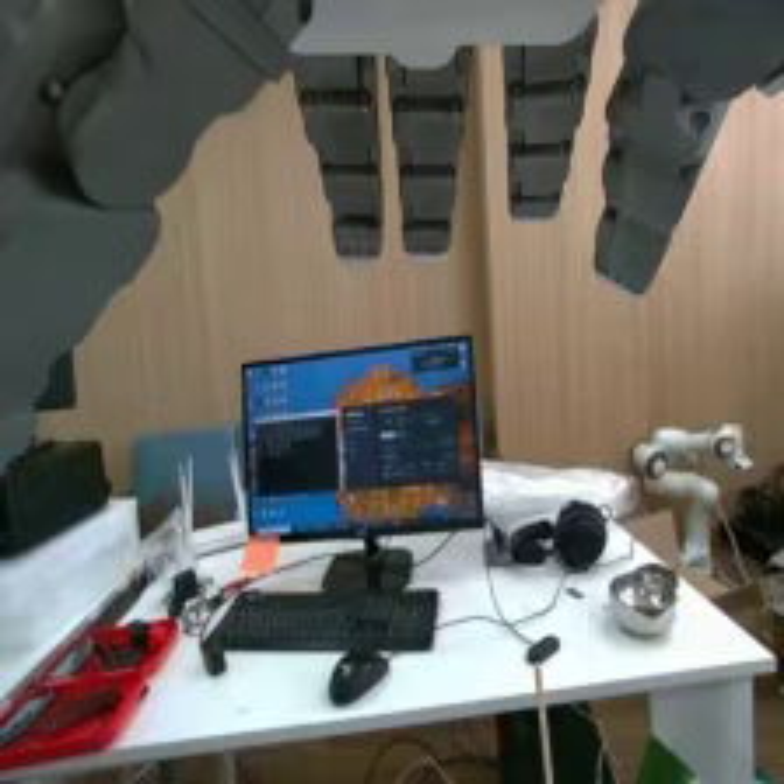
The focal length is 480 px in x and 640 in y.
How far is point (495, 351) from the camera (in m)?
2.634
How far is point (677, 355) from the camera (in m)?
2.780
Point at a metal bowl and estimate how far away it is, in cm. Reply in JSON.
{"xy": [642, 603], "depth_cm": 81.4}
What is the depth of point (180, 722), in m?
0.754
